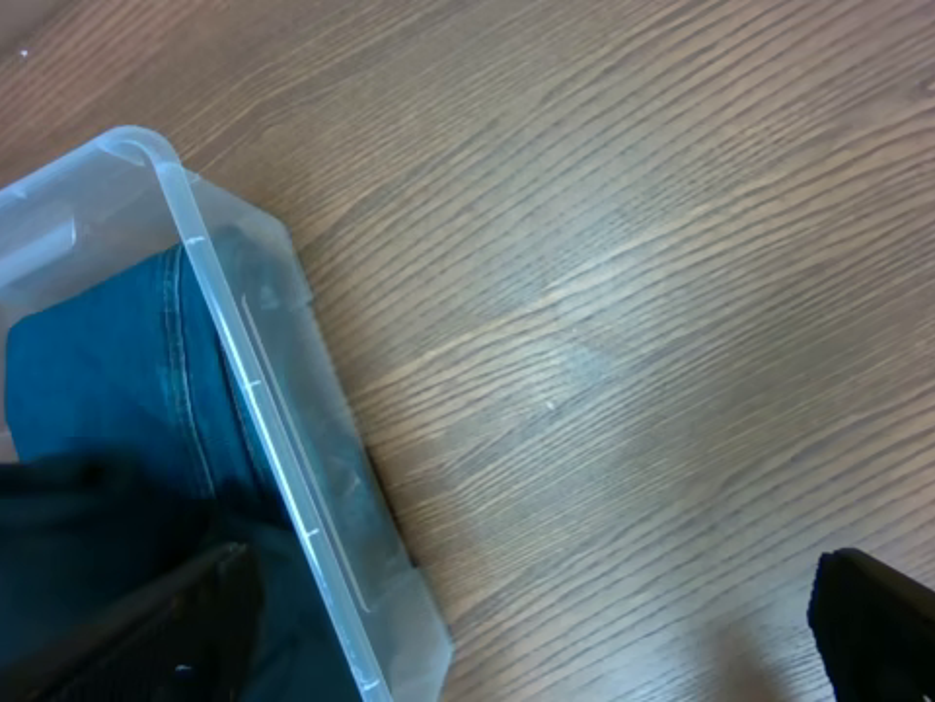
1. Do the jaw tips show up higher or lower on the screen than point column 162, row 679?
higher
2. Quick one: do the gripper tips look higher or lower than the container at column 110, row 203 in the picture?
lower
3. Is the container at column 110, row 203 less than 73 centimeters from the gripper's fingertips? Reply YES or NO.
YES
